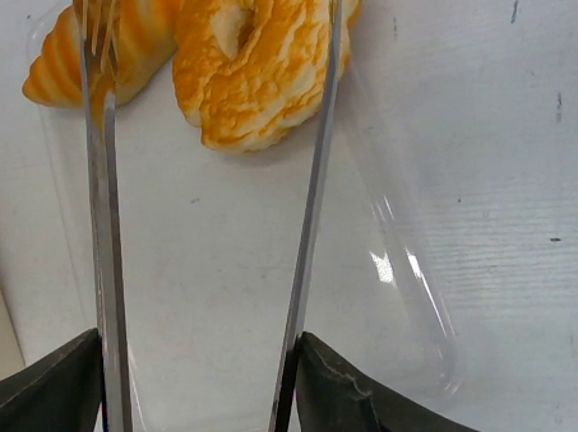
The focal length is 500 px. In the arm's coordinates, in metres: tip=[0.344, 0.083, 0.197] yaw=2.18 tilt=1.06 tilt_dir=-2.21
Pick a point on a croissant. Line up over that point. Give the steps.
Croissant: at (149, 7)
Going straight down, the gripper lands at: (353, 337)
Offset right in the image ≈ -0.125 m
Offset up in the image ≈ 0.228 m
Image right, in the arm's axes = (cos(yaw), sin(yaw)) = (cos(2.18), sin(2.18)) = (-0.572, 0.820)
Image up, in the arm's axes = (-sin(yaw), cos(yaw)) = (-0.820, -0.572)
Move = offset right × image right + offset up × image up = -0.125 × (-0.572, 0.820) + 0.228 × (-0.820, -0.572) = (-0.115, -0.233) m
Target = tip + move = (0.344, 0.083) + (-0.115, -0.233) = (0.229, -0.150) m
Distance to move = √((-0.115)² + (-0.233)²) = 0.260 m
Lined up before the move (within 0.02 m)? 0.260 ≥ 0.02, so no
